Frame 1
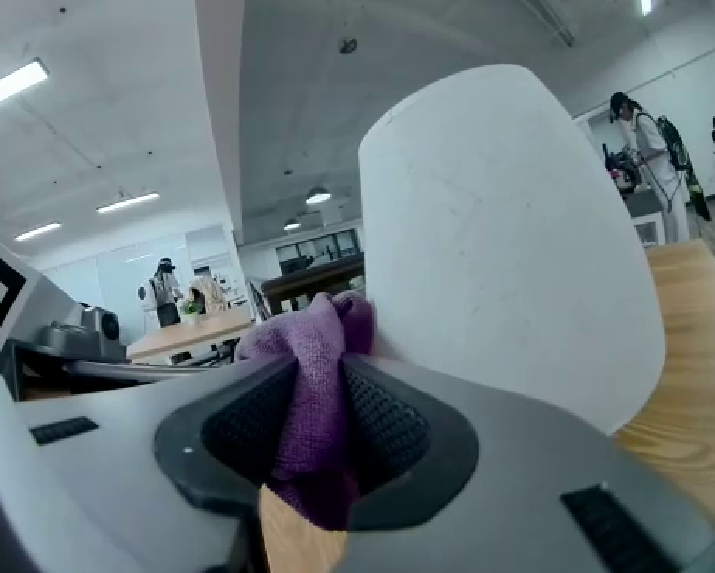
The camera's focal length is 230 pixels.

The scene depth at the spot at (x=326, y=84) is 9.1 ft.
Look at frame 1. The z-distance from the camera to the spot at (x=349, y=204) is 23.4 ft.
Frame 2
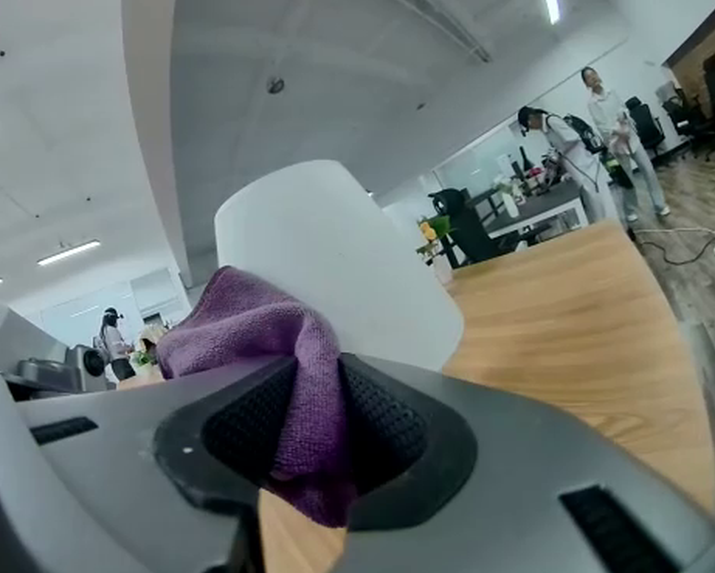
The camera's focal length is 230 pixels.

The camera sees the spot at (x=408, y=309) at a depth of 0.5 ft.
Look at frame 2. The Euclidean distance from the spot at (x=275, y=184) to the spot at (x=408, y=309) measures 0.4 ft.
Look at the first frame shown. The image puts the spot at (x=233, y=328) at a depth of 4.9 ft.
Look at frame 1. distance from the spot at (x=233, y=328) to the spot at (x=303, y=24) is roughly 10.6 ft
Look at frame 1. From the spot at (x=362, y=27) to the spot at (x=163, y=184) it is 16.7 ft.
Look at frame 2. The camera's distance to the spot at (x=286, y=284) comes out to 0.5 ft.
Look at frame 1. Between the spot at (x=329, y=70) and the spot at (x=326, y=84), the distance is 1.0 ft.
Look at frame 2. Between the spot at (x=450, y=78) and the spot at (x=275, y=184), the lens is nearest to the spot at (x=275, y=184).
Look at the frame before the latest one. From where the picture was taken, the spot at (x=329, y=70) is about 8.1 ft away.
